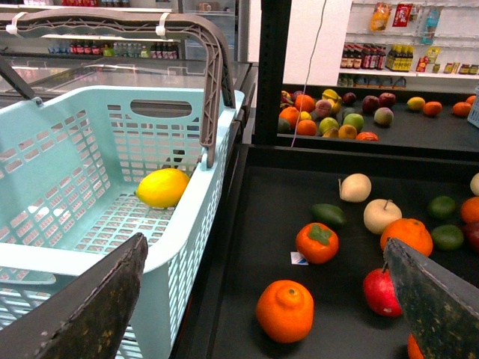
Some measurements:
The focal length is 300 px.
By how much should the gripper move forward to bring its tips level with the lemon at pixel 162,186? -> The lemon at pixel 162,186: 33.6 cm.
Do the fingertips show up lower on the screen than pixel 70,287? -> No.
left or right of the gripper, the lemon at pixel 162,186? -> Going by the photo, left.
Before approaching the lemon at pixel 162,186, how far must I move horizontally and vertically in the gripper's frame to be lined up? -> It's 13.1 cm to the left and 17.7 cm down in the gripper's frame.
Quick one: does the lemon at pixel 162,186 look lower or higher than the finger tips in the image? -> In the image, the lemon at pixel 162,186 appears higher than the finger tips.
